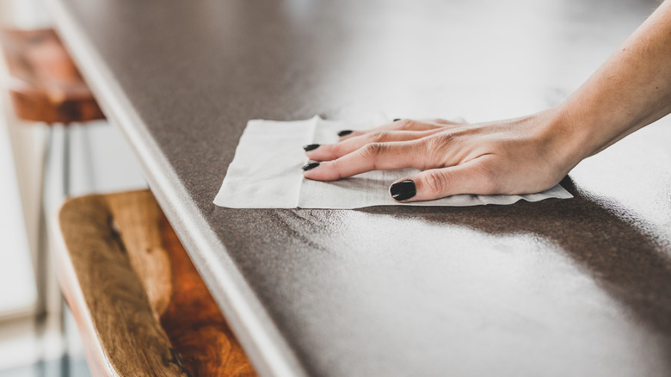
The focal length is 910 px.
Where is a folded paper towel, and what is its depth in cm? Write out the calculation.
Pixel: (289, 186)
Endpoints: (232, 163), (570, 196)
Apparent size = √((570 − 232)² + (196 − 163)²) = 340 px
Physical size ≈ 21.0 cm
Distance from the camera = focal length × physical size / apparent size = 910 × 21.0 / 340 = 56.2 cm
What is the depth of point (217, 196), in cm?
53.8
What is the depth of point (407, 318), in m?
0.443
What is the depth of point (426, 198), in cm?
53.4
